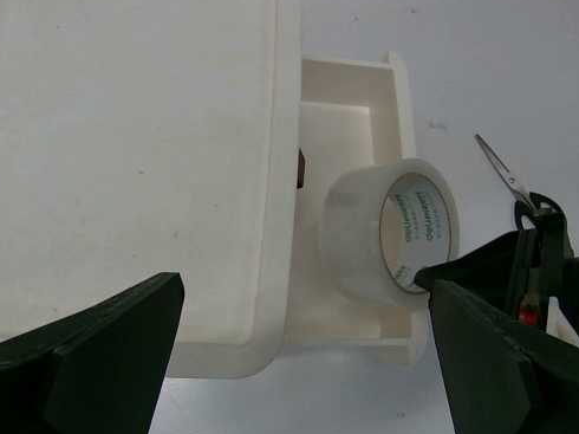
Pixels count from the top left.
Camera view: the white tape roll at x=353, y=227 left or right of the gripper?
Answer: right
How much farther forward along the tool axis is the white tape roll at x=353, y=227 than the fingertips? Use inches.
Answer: 4.0 inches
